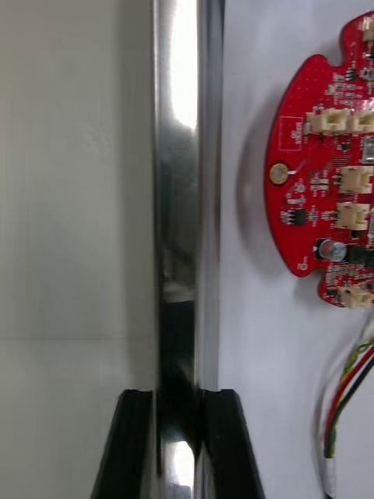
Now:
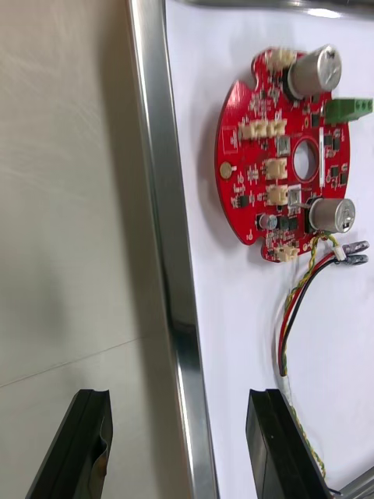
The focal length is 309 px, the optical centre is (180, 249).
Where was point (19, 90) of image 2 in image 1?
out of view
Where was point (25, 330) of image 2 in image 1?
out of view
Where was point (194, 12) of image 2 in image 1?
out of view
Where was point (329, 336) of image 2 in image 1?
out of view
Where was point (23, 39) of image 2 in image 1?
out of view
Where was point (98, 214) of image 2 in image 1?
out of view
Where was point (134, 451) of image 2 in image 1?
out of view
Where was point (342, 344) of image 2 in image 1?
out of view
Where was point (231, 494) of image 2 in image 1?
out of view
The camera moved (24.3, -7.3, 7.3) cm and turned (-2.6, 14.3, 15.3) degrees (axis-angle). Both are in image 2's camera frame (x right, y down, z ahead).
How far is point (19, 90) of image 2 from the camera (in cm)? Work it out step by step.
In image 1: out of view, so can't triangulate
Depth by eye ≈ 10.3 cm
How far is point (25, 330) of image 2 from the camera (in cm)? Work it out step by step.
In image 1: out of view, so can't triangulate
Depth by eye ≈ 11.7 cm
